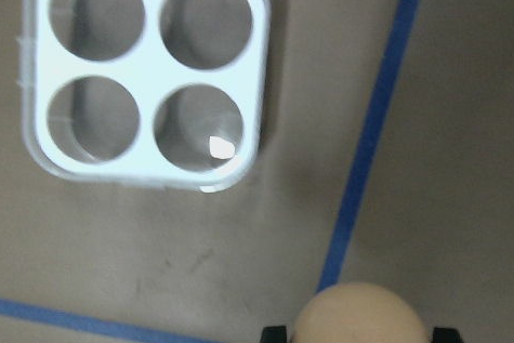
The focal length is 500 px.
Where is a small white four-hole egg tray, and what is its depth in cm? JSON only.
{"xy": [181, 114], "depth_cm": 24.6}
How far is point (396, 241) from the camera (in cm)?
26.4
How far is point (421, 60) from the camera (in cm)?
24.4
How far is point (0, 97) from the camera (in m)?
0.246
